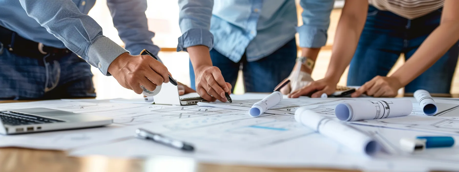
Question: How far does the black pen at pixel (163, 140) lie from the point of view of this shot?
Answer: ~32.6 inches

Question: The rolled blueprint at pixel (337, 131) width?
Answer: ~1.6 inches

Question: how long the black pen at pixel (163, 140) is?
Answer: ~5.3 inches

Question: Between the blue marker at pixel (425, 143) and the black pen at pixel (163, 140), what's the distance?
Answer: ~22.1 inches

